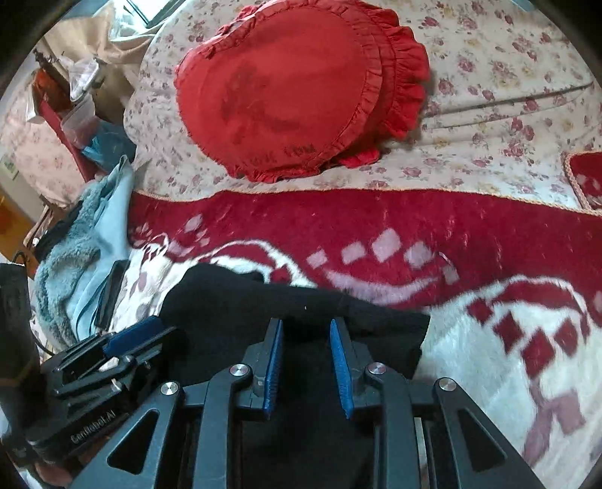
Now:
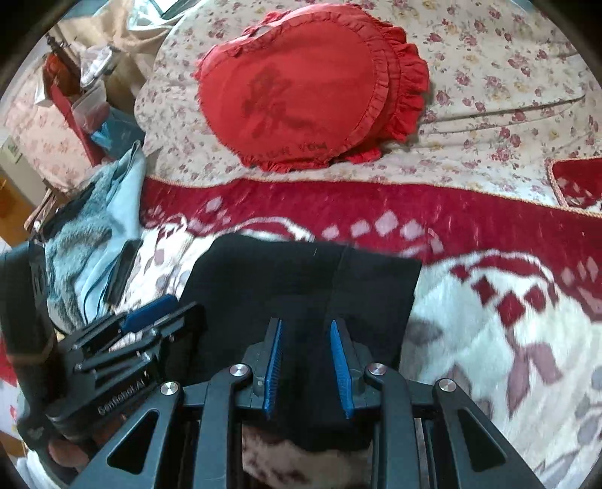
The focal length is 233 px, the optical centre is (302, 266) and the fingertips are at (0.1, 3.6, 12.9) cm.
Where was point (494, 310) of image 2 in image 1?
[519, 357]
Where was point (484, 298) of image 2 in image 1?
[507, 343]
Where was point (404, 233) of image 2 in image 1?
[409, 258]
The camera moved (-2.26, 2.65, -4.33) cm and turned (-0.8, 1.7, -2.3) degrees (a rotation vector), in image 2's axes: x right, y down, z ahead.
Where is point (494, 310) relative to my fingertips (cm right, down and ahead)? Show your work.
In image 1: (519, 357)
Lens distortion: too large to triangulate
Estimated depth ≈ 13.8 cm
Right of the camera ≈ 15.5 cm
Down from the camera ≈ 3.5 cm
Offset = (right, down, depth) − fingertips = (15.5, 3.5, 13.8) − (0.1, 3.6, 12.9) = (15.4, -0.1, 0.9) cm
Between the fingers? no
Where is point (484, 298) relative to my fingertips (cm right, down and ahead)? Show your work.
In image 1: (507, 343)
Lens distortion: too large to triangulate
Estimated depth ≈ 14.7 cm
Right of the camera ≈ 14.9 cm
Down from the camera ≈ 2.6 cm
Offset = (right, down, depth) − fingertips = (14.9, 2.6, 14.7) − (0.1, 3.6, 12.9) = (14.8, -1.0, 1.8) cm
Between the fingers? no
